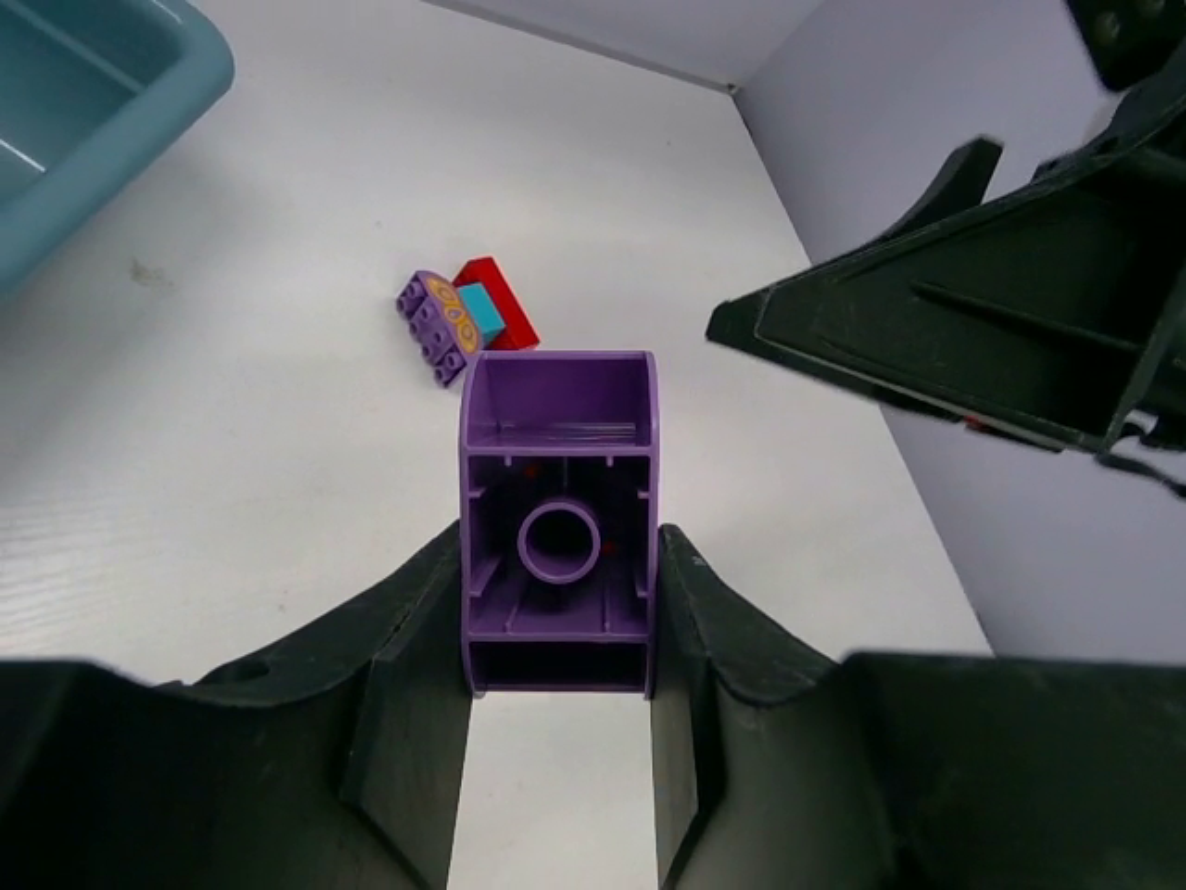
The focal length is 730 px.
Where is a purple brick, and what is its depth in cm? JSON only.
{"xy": [558, 425], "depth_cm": 13.8}
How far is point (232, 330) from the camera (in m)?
0.368
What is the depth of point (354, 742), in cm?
6.8
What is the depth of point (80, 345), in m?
0.324
